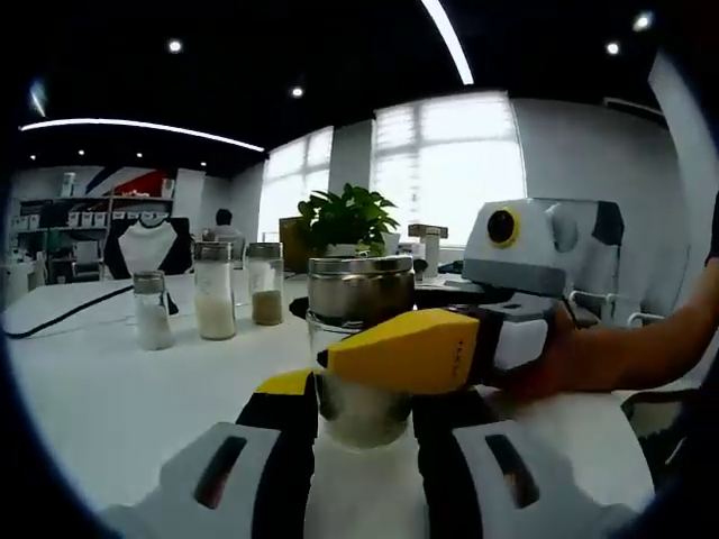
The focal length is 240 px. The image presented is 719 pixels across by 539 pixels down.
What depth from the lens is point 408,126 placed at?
2.384 m

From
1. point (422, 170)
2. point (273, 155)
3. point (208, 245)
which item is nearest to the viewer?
point (208, 245)

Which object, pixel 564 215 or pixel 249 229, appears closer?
pixel 564 215

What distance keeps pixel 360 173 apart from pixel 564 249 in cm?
284.6

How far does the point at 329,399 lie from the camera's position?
3.29 inches

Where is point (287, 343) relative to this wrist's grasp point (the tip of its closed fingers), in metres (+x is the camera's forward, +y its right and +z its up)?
(0.147, -0.097, -0.043)

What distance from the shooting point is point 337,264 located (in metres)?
0.082

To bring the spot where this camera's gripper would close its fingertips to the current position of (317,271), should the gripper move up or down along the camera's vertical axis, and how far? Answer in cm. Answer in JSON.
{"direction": "up", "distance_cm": 4.9}

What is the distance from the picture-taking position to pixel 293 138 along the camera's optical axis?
3.375m

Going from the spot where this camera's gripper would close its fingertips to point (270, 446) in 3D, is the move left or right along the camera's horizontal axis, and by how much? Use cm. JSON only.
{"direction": "left", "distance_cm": 2.6}

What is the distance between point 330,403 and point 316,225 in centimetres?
85.2

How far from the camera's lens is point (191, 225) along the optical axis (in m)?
3.791

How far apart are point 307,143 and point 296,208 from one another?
1.078 metres

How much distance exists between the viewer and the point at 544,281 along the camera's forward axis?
0.373 ft

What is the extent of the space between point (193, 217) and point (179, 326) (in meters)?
4.986

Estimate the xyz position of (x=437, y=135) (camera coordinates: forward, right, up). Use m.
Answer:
(2.207, 0.771, 1.448)

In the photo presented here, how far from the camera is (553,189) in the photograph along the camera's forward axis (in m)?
1.572

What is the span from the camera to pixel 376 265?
0.266 ft

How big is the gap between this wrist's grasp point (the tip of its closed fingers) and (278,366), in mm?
130

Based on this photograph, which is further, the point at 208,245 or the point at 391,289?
the point at 208,245

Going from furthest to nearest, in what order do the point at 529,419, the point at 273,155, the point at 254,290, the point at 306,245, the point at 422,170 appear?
the point at 273,155 > the point at 422,170 > the point at 306,245 > the point at 254,290 > the point at 529,419

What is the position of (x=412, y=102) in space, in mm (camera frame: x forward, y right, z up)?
(2316, 556, 2001)

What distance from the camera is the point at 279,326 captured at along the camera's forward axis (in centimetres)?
32.7

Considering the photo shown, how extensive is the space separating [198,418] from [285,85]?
3.406 metres

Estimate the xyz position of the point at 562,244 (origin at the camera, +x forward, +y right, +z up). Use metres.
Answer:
(0.123, 0.136, 0.016)

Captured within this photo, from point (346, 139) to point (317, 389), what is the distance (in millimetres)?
3247

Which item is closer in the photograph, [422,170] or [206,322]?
[206,322]
